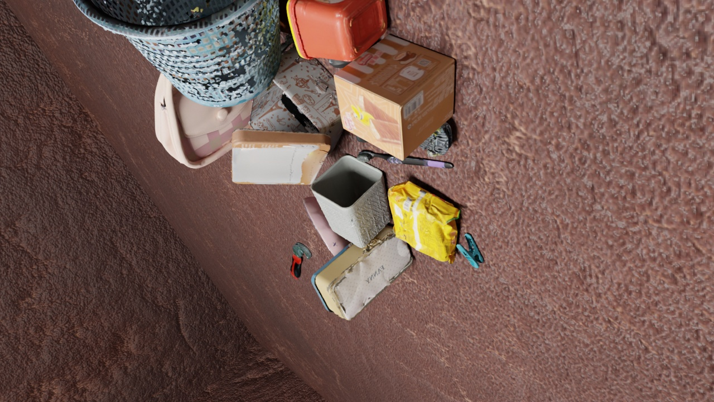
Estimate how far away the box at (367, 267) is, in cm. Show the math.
Opposite edges: (324, 307), (399, 239)
Actual span across the view ~ 17.1 cm
Span in pixels = sqrt((399 - 324)**2 + (307 - 239)**2) = 101 px
Focal length ~ 510 px
Depth = focal length * actual span / span in pixels = 510 * 17.1 / 101 = 86.3 cm
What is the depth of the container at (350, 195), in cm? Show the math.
Opposite edges: (327, 169), (383, 228)
Actual span across the view ~ 13.2 cm
Span in pixels = sqrt((383 - 327)**2 + (228 - 169)**2) = 81 px
Depth = focal length * actual span / span in pixels = 510 * 13.2 / 81 = 83.1 cm
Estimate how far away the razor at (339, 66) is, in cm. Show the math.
Opposite edges: (336, 60), (366, 142)
Actual span across the view ~ 11.3 cm
Span in pixels = sqrt((366 - 336)**2 + (142 - 60)**2) = 87 px
Depth = focal length * actual span / span in pixels = 510 * 11.3 / 87 = 66.2 cm
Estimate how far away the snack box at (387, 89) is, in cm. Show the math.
Opposite edges: (394, 36), (394, 156)
Actual span across the view ~ 13.4 cm
Span in pixels = 156 - 36 = 120 px
Depth = focal length * actual span / span in pixels = 510 * 13.4 / 120 = 57.0 cm
